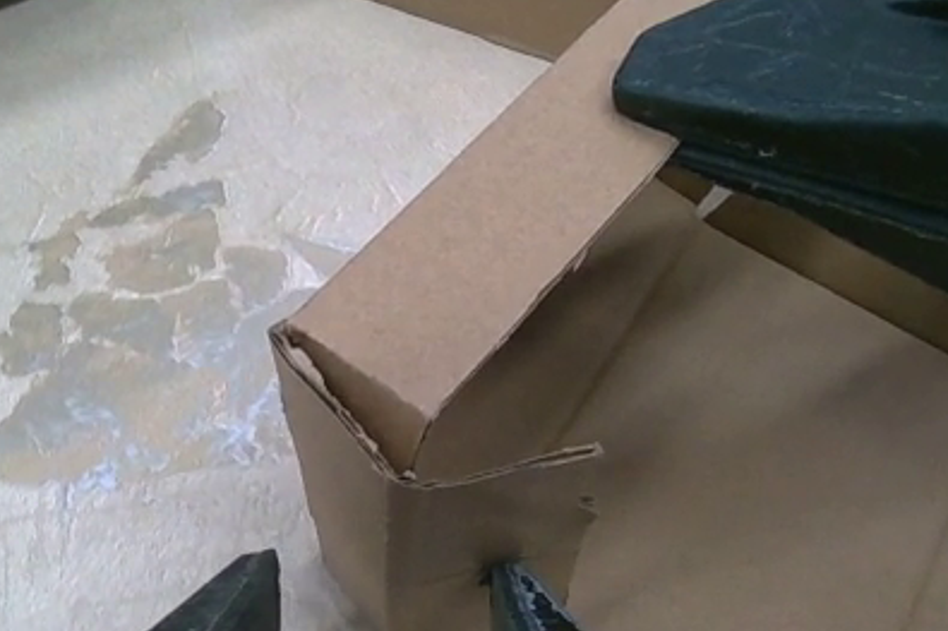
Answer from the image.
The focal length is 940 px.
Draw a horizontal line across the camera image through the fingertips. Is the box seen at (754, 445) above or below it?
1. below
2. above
2
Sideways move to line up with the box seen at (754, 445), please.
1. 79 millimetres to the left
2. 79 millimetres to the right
2
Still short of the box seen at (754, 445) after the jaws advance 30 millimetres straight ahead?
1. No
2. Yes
2
